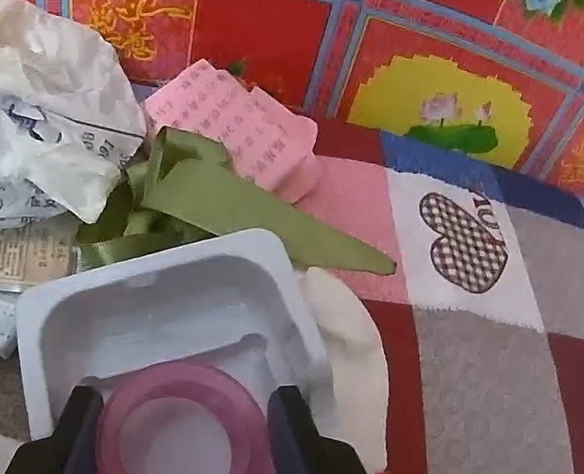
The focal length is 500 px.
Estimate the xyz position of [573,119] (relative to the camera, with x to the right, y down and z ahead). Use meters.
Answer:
(0.177, -0.073, 0.263)

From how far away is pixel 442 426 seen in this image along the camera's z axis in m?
0.16

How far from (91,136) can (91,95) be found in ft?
0.09

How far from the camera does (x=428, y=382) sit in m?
0.17

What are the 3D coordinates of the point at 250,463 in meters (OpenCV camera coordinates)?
(-0.009, 0.055, 0.113)

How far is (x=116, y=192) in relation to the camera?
0.516 ft

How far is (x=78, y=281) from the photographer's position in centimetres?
12.0

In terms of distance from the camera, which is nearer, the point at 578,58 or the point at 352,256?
the point at 352,256

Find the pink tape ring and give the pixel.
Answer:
[179,448]

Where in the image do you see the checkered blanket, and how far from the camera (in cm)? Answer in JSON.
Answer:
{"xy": [549, 376], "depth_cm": 18.7}

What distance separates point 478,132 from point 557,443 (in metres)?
0.18

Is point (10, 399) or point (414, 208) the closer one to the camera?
point (10, 399)

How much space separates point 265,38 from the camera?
0.784ft

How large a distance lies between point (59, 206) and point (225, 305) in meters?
0.07

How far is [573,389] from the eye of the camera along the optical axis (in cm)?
18.6

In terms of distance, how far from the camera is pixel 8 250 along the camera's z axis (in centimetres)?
14.2

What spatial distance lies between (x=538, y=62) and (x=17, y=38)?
0.856 feet

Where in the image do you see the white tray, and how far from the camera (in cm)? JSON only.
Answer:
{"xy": [188, 297], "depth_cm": 12.6}

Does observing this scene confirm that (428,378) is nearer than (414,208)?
Yes

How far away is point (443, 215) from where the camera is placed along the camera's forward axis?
0.23m
